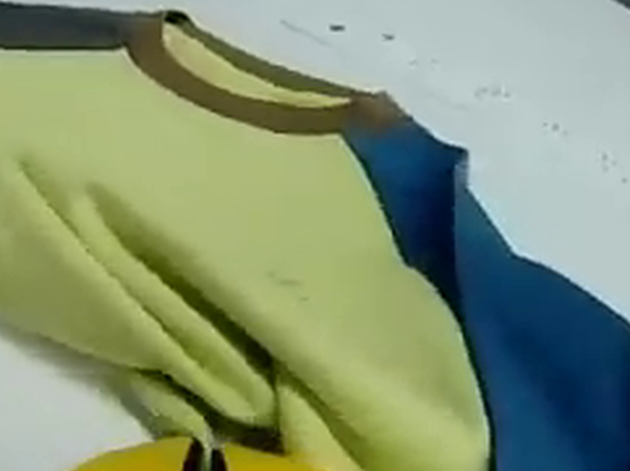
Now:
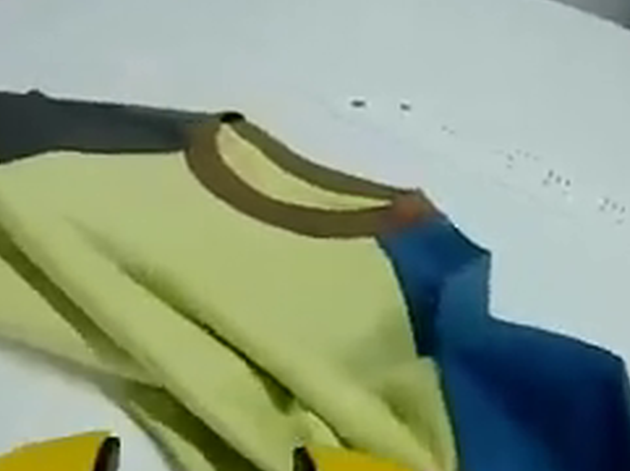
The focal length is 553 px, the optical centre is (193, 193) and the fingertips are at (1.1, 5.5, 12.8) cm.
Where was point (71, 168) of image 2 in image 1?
[3, 67]
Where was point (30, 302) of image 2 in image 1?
out of view
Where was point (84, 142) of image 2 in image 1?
[18, 41]
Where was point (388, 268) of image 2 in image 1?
[357, 168]
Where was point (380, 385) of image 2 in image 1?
[363, 323]
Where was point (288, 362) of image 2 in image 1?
[254, 304]
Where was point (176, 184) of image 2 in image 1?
[118, 79]
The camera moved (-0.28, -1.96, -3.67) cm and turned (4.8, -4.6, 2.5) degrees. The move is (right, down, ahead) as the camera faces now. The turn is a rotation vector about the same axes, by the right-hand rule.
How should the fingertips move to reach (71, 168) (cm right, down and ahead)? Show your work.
In image 1: (3, 67)
Lens distortion: too large to triangulate
Depth by eye: about 29.3 cm
Right of the camera = (x - centre x) * depth / focal length = (71 - 193) * 29.3 / 553 = -6.5 cm
Down from the camera = (y - centre y) * depth / focal length = (168 - 193) * 29.3 / 553 = -1.3 cm
From the fingertips = (right, down, depth) - fingertips = (-6.5, -1.3, 29.3) - (1.1, 5.5, 12.8) = (-7.6, -6.8, 16.5) cm
Between the fingers? no
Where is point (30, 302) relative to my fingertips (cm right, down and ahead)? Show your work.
In image 1: out of view, so can't triangulate
Depth by eye: about 21.2 cm
Right of the camera: about -6.6 cm
Down from the camera: about 4.4 cm
From the fingertips = (right, down, depth) - fingertips = (-6.6, 4.4, 21.2) - (1.1, 5.5, 12.8) = (-7.7, -1.1, 8.4) cm
Between the fingers? no
